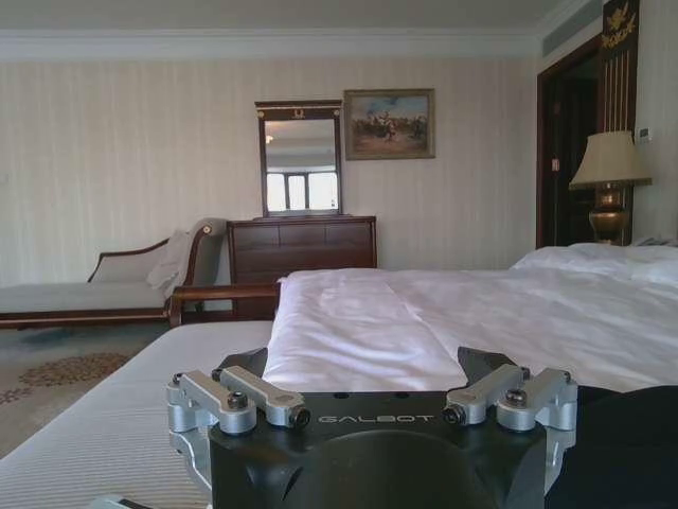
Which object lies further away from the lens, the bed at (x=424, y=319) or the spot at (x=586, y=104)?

spot at (x=586, y=104)

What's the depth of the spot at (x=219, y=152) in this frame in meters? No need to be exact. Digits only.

3.6

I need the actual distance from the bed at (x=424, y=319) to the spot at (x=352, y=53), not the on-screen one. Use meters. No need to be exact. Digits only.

3.4

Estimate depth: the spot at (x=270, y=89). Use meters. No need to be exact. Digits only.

3.6

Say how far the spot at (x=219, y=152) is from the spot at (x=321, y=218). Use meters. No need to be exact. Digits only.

1.2

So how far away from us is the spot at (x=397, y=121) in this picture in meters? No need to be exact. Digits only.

3.7

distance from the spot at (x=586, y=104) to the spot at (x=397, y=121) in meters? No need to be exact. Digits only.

1.6

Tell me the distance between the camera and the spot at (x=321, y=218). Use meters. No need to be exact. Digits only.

3.3

